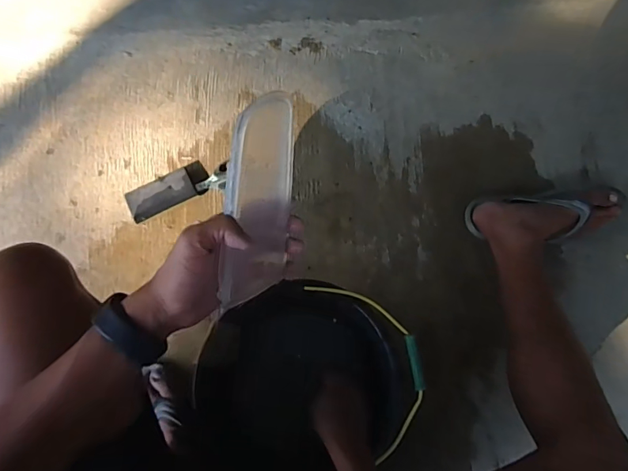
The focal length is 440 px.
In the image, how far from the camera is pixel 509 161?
2.967ft

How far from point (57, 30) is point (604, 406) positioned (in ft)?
4.118

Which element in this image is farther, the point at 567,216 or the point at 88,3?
the point at 88,3

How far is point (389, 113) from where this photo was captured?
95.1 cm

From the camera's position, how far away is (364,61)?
3.228 ft

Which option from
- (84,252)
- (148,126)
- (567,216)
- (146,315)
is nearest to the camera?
(146,315)

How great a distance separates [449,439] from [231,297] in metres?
0.584

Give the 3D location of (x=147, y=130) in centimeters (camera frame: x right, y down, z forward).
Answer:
(-35.7, -22.5, 93.9)

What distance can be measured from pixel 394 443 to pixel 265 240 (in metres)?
0.338

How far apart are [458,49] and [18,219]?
3.313 feet

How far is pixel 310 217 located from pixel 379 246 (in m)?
0.149

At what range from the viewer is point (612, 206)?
799mm

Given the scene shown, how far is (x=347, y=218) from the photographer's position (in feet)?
2.863

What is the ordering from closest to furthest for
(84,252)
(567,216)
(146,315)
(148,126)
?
(146,315) < (567,216) < (84,252) < (148,126)

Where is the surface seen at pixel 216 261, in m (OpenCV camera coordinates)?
(-0.085, 0.023, 0.384)

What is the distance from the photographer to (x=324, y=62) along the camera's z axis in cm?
97.6

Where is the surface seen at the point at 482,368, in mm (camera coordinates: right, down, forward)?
(306, 241, 798)

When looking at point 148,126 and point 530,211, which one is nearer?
point 530,211

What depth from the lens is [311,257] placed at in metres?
0.871

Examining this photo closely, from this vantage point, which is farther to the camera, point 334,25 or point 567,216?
point 334,25

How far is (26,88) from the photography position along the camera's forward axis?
95.5cm

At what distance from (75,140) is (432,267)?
30.92 inches

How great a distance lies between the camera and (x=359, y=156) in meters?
0.924
